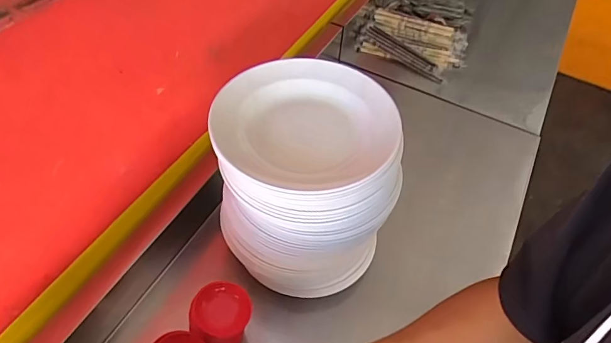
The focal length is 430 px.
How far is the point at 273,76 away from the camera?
1.830 ft

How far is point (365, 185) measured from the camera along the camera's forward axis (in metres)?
0.465

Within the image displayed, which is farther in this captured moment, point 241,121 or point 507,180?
point 507,180

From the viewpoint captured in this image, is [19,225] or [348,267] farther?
[348,267]

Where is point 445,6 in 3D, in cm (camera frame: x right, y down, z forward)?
(40.3, -47.3, 123.5)

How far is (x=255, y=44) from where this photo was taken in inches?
53.37

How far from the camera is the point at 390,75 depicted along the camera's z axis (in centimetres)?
104.6

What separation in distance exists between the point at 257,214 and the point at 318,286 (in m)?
0.177

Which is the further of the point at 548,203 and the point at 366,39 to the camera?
the point at 548,203

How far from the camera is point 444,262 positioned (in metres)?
0.749

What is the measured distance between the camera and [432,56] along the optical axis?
1070 mm

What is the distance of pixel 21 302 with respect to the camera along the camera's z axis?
0.491 meters

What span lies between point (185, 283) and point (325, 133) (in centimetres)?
38.4

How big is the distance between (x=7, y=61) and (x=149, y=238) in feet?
1.162

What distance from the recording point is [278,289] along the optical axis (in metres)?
0.619

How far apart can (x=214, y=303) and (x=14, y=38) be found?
34.5cm

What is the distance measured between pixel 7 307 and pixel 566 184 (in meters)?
2.009

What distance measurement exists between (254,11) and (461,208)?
0.776 m

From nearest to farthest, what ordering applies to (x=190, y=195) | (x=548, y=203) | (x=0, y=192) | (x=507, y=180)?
(x=0, y=192) < (x=190, y=195) < (x=507, y=180) < (x=548, y=203)

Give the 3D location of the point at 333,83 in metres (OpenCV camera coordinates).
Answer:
(0.037, -0.116, 0.572)

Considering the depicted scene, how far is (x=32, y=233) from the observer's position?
471 millimetres

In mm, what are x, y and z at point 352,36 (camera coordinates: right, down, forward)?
(121, -345, 1097)

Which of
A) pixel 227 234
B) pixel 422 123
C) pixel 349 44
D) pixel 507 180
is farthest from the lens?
pixel 422 123
